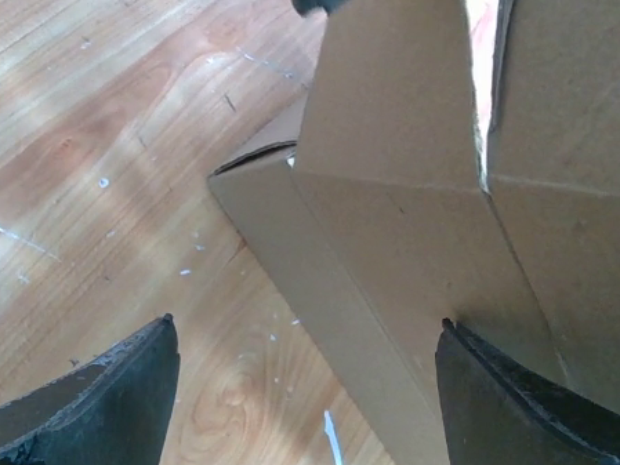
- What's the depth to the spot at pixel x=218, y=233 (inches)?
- 8.7 in
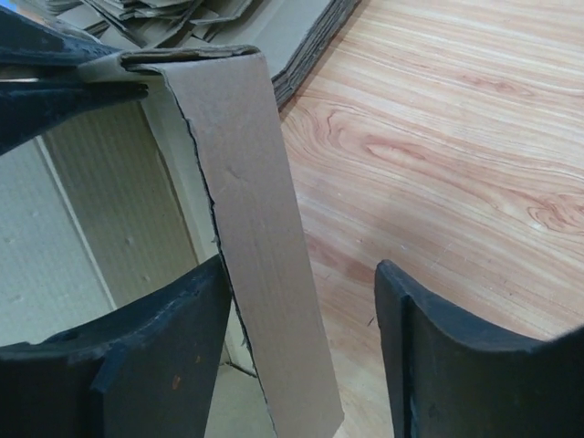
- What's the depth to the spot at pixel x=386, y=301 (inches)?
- 4.8 in
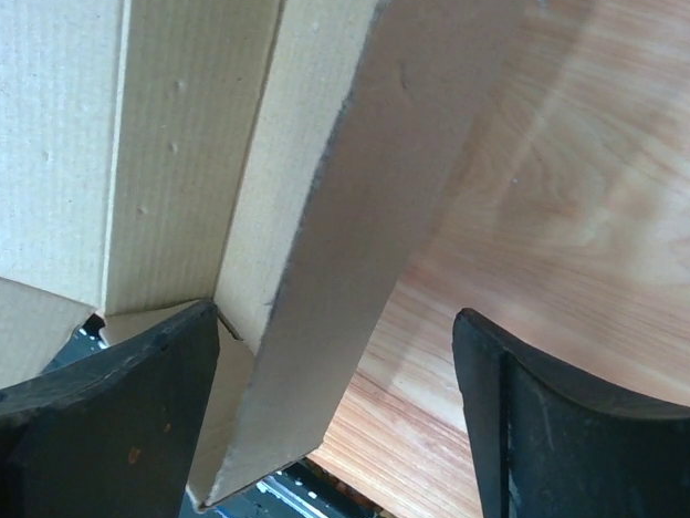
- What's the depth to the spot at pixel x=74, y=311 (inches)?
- 7.0 in
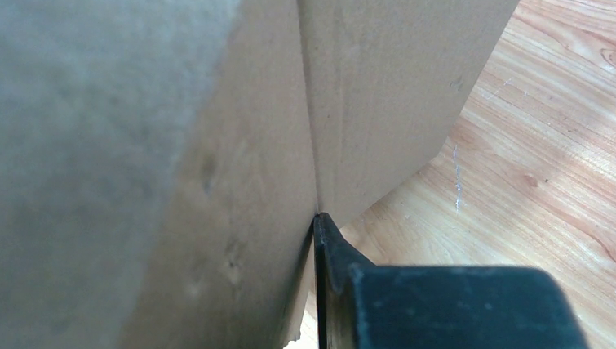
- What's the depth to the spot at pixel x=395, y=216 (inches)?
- 8.9 in
